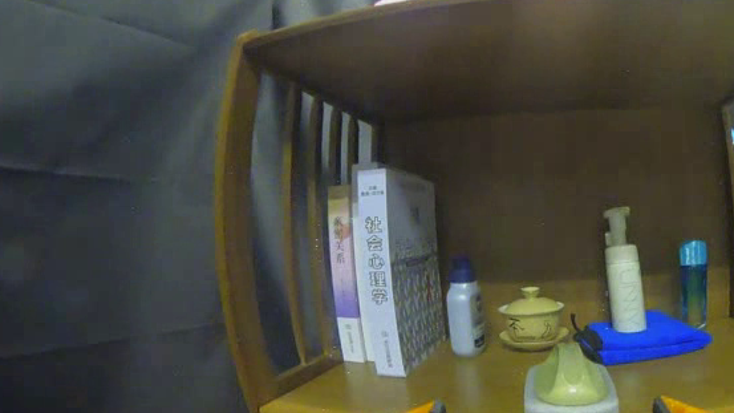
The distance between the lens and the point at (454, 393) is 378 millimeters.
The distance between the camera and the point at (445, 353) comes out to 510 millimeters.
By my estimate, the point at (337, 412) is 362 millimeters from the camera.
The image puts the point at (732, 193) at a depth of 445 millimeters.
When the point at (619, 396) and the point at (669, 233) are compared by camera distance, the farther is the point at (669, 233).
The camera is separated from the point at (268, 357) by 398 millimeters.
